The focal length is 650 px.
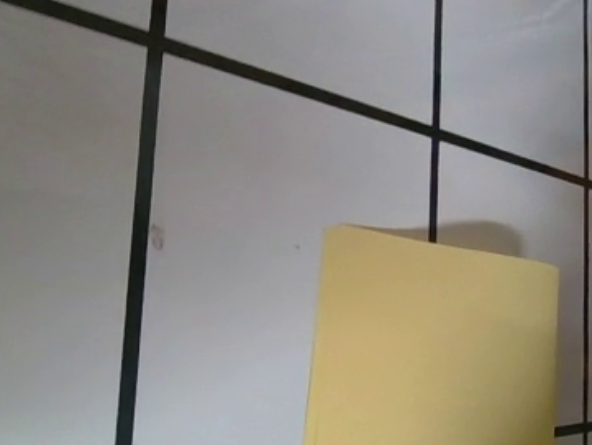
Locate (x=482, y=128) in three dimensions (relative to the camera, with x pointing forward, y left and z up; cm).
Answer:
(22.7, -6.5, 3.3)

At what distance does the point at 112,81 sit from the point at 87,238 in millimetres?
35

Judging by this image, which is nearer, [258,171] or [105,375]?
[105,375]

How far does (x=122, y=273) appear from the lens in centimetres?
13.9

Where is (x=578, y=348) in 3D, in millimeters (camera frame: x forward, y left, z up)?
(260, -114, -51)

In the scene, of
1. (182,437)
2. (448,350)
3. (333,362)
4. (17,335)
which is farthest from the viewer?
(448,350)

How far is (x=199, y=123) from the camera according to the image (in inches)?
6.05

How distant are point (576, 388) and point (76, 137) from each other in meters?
0.216

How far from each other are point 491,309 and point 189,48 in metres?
0.132

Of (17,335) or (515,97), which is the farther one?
(515,97)

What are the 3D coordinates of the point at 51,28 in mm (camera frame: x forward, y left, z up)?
(133, 50, 40)

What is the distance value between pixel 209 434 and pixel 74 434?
32 millimetres

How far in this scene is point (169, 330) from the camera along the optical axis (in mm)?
145

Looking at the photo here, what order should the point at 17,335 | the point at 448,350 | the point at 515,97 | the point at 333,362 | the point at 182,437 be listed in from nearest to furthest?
1. the point at 17,335
2. the point at 182,437
3. the point at 333,362
4. the point at 448,350
5. the point at 515,97

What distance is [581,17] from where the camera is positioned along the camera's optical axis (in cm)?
27.9

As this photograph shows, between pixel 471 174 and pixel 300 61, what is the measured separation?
0.259 ft

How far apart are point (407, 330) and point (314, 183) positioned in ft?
0.179

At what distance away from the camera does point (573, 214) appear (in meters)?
0.264

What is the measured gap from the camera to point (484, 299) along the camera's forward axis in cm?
21.7

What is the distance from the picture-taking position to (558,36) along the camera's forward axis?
0.869 feet

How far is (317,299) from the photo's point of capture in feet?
0.568

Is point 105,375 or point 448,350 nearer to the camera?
point 105,375

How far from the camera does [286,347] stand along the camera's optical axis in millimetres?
165
